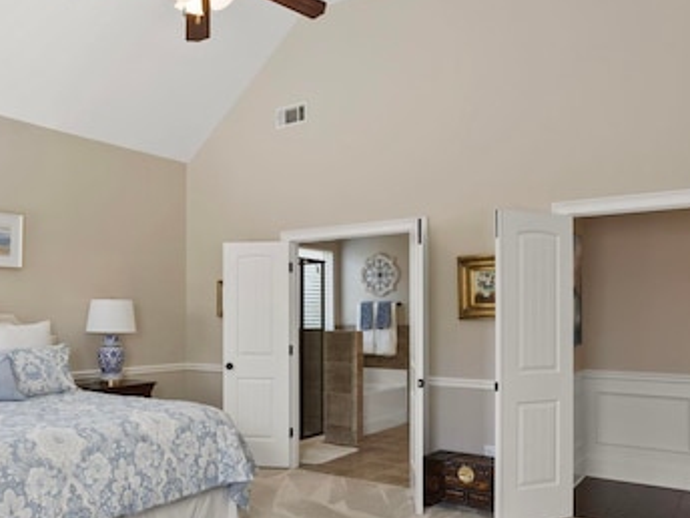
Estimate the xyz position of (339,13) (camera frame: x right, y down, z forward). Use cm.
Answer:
(-7, -205, 583)

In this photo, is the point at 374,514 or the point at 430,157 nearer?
the point at 374,514

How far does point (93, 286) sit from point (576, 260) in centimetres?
406

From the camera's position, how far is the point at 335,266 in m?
8.94

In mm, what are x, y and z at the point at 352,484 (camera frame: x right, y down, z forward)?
(48, 1793, 5216)

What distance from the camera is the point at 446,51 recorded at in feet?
17.5

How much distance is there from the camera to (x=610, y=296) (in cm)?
585

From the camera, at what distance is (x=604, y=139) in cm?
471

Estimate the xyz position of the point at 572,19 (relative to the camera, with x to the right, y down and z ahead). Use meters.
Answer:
(1.51, -1.60, 4.86)

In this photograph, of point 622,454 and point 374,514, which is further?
point 622,454

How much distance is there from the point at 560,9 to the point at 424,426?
9.98 feet

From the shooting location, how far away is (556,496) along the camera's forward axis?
447cm

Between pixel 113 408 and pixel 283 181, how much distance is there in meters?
2.97

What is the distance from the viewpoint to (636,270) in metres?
5.76

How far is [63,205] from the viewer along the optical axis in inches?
215

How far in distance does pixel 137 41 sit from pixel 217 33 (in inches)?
27.3

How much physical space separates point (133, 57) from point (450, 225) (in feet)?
9.30

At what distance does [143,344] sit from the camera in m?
6.09

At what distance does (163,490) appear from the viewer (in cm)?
331

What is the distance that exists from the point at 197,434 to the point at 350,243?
219 inches

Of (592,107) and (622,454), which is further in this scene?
(622,454)
